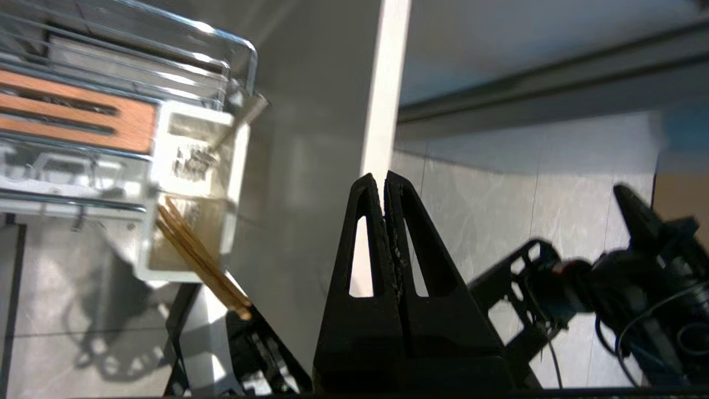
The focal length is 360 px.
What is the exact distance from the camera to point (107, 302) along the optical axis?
80.2 centimetres

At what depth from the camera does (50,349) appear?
0.762m

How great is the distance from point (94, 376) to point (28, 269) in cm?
27.2

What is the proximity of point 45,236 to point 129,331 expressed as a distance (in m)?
0.272

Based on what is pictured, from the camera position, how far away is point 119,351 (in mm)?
810

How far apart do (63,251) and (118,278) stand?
0.121m

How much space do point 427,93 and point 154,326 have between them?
0.822 meters

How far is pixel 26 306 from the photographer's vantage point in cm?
74.7

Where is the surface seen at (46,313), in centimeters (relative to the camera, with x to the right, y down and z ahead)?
(-65.8, 23.5, 76.2)

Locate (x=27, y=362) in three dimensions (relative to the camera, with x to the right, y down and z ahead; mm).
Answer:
(-682, 331, 748)

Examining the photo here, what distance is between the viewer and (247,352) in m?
0.722

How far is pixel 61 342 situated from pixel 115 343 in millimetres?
100

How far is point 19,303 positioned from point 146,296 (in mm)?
232

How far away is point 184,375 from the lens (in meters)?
0.663

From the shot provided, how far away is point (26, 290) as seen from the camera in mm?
746

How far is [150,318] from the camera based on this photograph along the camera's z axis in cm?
83.3

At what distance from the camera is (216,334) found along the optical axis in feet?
2.205

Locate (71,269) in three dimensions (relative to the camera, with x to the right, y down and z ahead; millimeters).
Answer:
(-618, 143, 779)
